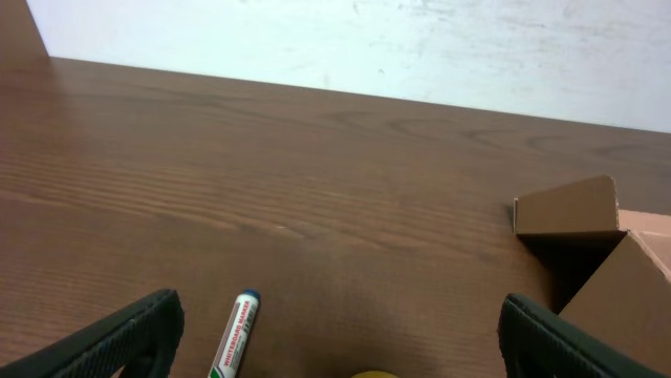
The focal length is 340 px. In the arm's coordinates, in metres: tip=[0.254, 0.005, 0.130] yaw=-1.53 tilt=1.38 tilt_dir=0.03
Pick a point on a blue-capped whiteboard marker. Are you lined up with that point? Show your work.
Blue-capped whiteboard marker: at (236, 331)
Going straight down, the gripper lands: below the picture
Error right in the picture ≈ -0.054 m
Error up in the picture ≈ 0.064 m
Picture right, in the arm's axes = (cos(yaw), sin(yaw)) = (cos(-1.53), sin(-1.53)) = (0.041, -0.999)
Picture up, in the arm's axes = (-sin(yaw), cos(yaw)) = (0.999, 0.041)
Move = error right × picture right + error up × picture up = -0.054 × (0.041, -0.999) + 0.064 × (0.999, 0.041) = (0.062, 0.057) m
New position = tip + move = (0.254, 0.005) + (0.062, 0.057) = (0.316, 0.062) m
Distance to move = √(0.062² + 0.057²) = 0.084 m
Lined up (within 0.02 m)? 0.084 ≥ 0.02, so no
